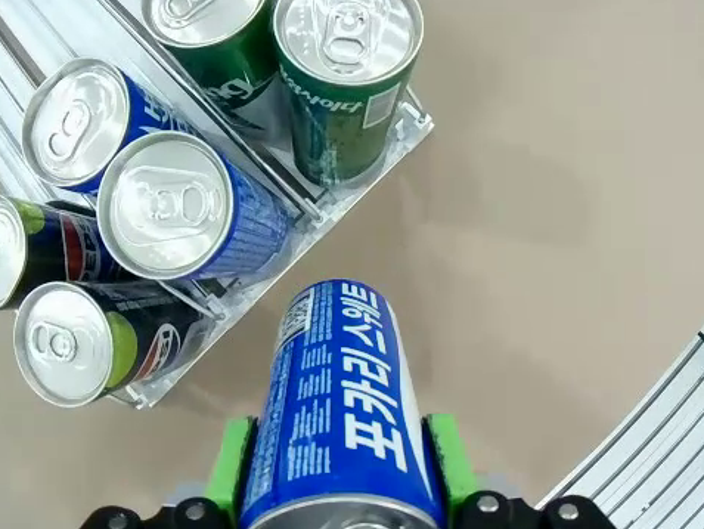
**Question:** How far do you reckon the surface at <402, 457> is from the held can located at <341, 389>?
**Answer:** 2.7 cm

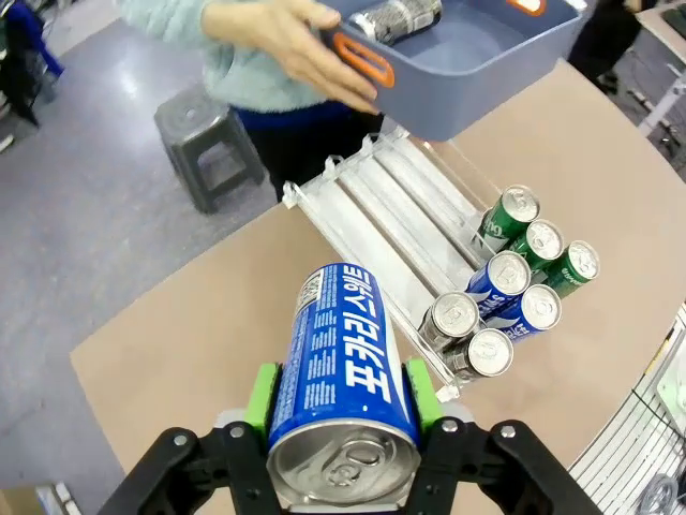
**Question:** How far do you reckon the cans located at <519, 315> is from the dispenser located at <370, 209>?
**Answer:** 27.7 cm

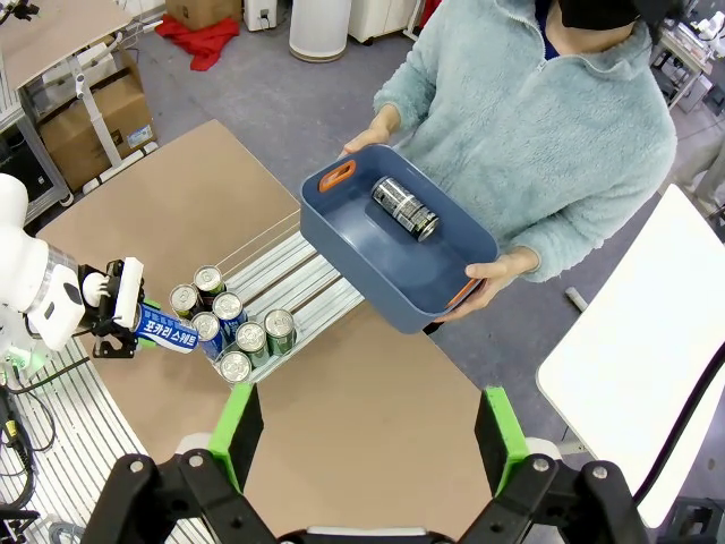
**Question:** How far do you reckon the surface at <61, 57> is from the surface at <324, 116>?
**Answer:** 152.3 cm

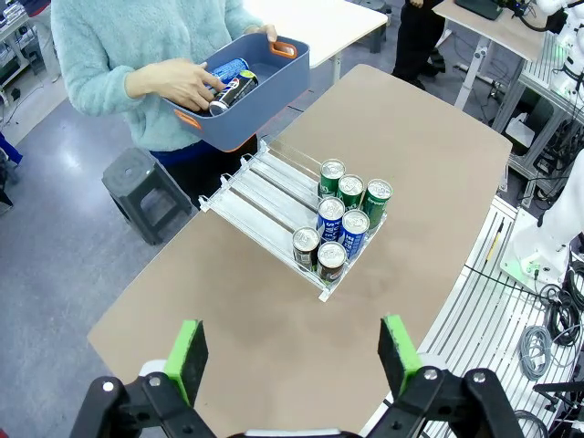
**Question:** How far do you reckon the dispenser located at <265, 187> is from the loose cans located at <229, 82>?
**Answer:** 27.4 cm

